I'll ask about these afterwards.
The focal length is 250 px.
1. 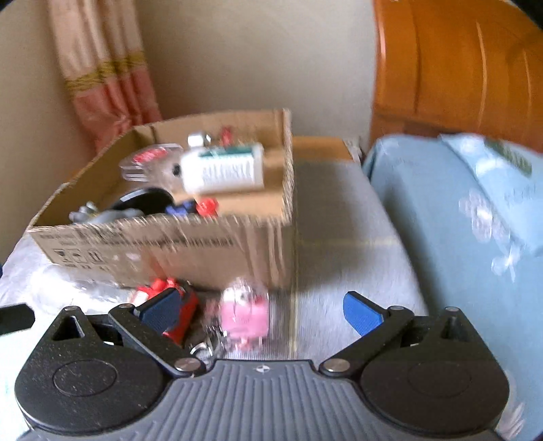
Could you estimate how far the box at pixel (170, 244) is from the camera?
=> That's 159 mm.
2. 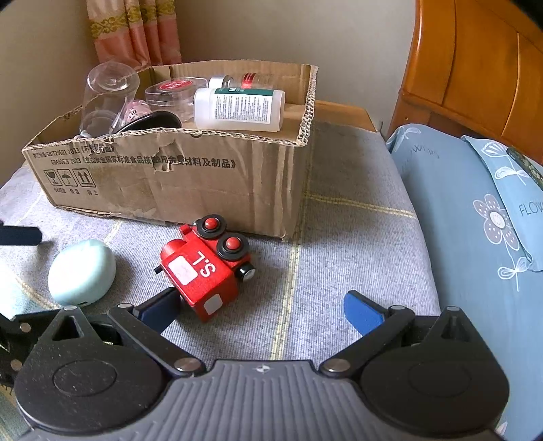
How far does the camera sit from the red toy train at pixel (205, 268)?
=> Depth: 122 mm.
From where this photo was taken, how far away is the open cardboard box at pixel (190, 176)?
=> About 141 mm from the camera.
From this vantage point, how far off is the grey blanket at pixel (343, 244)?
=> 177 mm, roughly.
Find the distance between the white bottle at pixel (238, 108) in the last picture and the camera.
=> The depth is 206 mm.
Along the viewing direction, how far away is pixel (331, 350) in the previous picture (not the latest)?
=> Approximately 158 mm.
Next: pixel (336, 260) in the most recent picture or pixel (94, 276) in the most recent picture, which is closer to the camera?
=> Pixel (94, 276) in the most recent picture is in front.
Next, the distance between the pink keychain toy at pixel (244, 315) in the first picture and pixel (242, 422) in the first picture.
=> Somewhere around 123 mm.
